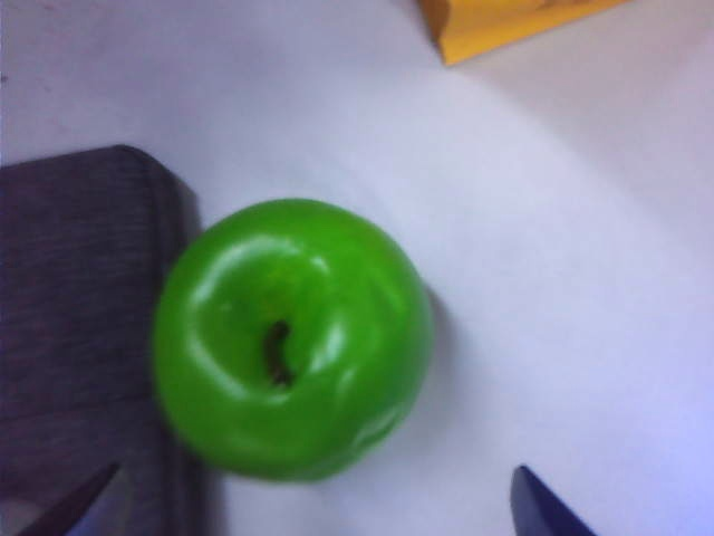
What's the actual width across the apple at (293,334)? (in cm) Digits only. 7.3
